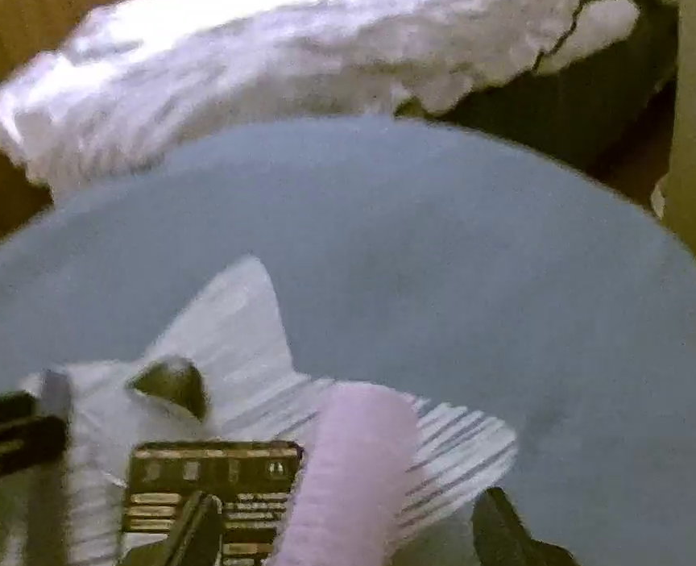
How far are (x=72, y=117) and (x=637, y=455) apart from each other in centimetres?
140.0

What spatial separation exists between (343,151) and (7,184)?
191.2 cm

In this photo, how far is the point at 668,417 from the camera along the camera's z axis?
0.428 feet

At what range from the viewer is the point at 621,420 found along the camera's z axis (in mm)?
135

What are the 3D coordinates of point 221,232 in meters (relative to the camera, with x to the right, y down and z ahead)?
(-0.068, -0.029, 0.266)

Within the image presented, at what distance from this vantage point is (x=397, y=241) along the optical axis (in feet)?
0.729

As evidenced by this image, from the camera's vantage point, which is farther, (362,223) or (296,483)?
(362,223)

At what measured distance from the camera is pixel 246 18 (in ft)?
4.531

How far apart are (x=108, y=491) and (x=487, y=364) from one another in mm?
151

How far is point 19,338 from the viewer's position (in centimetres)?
25.5

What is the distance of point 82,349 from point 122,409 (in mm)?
58

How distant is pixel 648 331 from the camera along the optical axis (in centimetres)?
15.5

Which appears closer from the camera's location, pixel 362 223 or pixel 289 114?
pixel 362 223

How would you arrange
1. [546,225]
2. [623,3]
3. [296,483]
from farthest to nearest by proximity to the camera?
[623,3], [546,225], [296,483]

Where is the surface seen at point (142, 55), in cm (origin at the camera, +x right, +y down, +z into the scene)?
(-64.3, -76.4, 140.4)

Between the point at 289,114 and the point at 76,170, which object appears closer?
the point at 289,114

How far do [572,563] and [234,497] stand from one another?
0.102m

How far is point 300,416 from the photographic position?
6.74 inches

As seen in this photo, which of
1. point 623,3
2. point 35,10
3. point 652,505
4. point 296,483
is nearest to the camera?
point 652,505

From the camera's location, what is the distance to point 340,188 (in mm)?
265

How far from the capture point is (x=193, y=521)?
0.092 meters

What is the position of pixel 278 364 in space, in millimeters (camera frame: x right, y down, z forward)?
(-27, 31, 191)

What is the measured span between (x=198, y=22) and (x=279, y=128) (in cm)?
154.4
